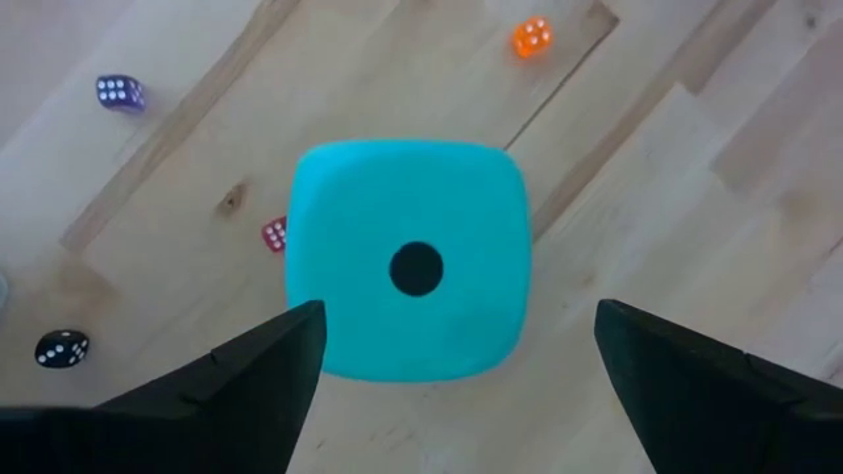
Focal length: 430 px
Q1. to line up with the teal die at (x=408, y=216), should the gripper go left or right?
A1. Left.

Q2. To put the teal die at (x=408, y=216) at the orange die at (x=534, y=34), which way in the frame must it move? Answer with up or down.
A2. Up.

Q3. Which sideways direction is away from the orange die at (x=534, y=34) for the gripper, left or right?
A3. Left.

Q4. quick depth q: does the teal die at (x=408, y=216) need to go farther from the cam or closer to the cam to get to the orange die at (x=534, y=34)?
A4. Farther.

